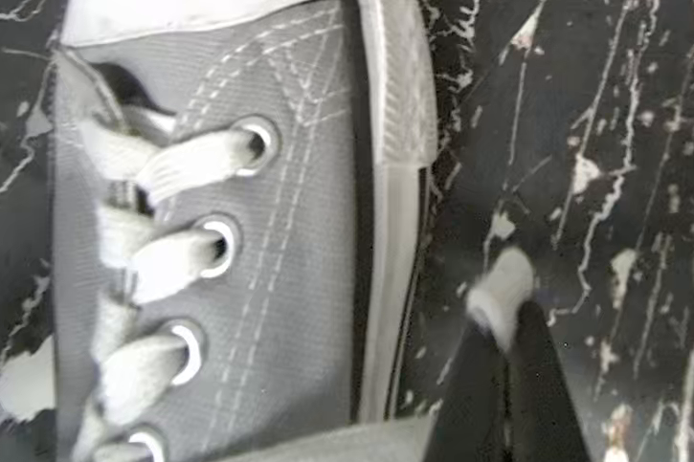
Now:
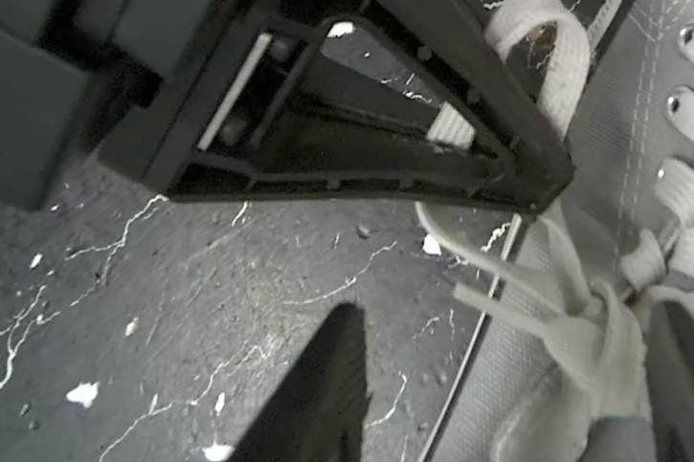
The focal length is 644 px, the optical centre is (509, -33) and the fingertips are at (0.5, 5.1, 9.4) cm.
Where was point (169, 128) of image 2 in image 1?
out of view
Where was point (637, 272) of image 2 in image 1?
[82, 453]
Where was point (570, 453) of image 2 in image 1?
out of view
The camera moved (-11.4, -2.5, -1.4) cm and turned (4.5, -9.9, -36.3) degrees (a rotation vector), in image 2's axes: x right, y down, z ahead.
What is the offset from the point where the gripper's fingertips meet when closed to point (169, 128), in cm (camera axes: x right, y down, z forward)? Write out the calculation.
In image 1: out of view, so can't triangulate
Depth by eye ≈ 10.7 cm
Right of the camera ≈ -5.6 cm
Down from the camera ≈ 2.5 cm
From the fingertips = (right, down, depth) − fingertips = (-5.6, 2.5, 10.7) − (0.5, 5.1, 9.4) = (-6.1, -2.6, 1.3) cm
Between the fingers? no
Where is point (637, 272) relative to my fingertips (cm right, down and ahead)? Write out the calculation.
In image 1: (82, 453)
Lens distortion: small
Without the rotation = (82, 453) rotated by (-4.5, 9.9, 36.3) degrees = (14, 172)
Parallax in x = 14 − 637 = -623 px
Pixels from centre = 14 − 509 = -495 px
Depth = (focal length × move right − pixels from centre × move ahead) / parallax = (644 × (-11.4) − (-495) × (-1.4)) / (-623) = (-7341.6 − 693) / (-623) = -8034.6 / (-623) = 12.9 cm
Right of the camera ≈ 2.6 cm
Down from the camera ≈ 5.7 cm
From the fingertips = (right, down, depth) − fingertips = (2.6, 5.7, 12.9) − (0.5, 5.1, 9.4) = (2.1, 0.6, 3.5) cm
Between the fingers? no
